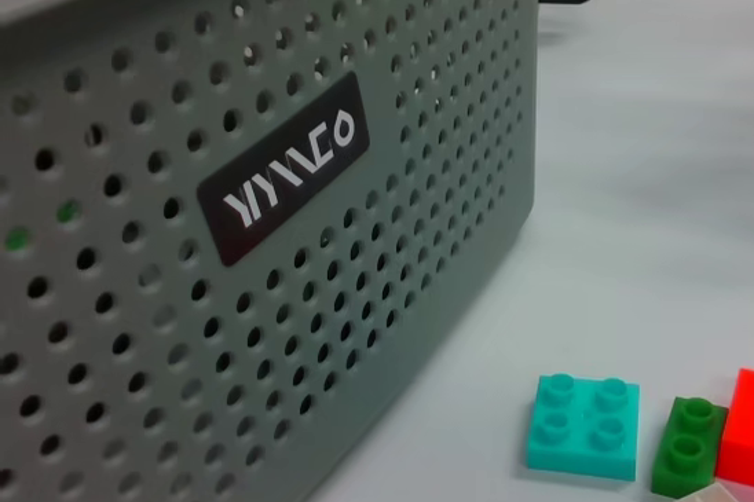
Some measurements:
will need to grip the teal block, how wide is it
Use a full sentence.
The width across the teal block works out to 3.1 cm.
How far does the camera sit from the teal block? Use a full sentence.
In this image, the depth of the teal block is roughly 25.1 cm.
